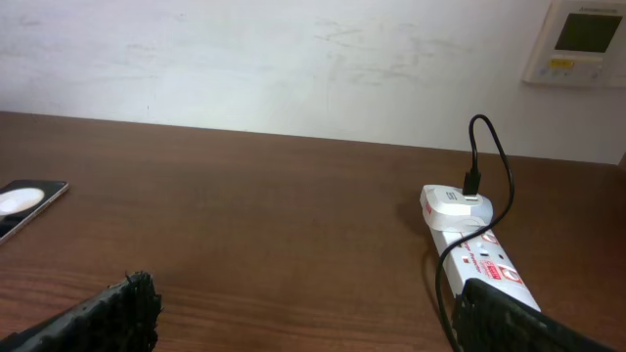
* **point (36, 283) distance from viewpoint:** 29.0 cm
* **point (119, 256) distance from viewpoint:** 32.5 cm
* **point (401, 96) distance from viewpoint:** 57.3 cm
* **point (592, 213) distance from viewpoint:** 45.4 cm
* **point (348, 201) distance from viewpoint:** 43.9 cm
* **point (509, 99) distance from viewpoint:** 56.0 cm
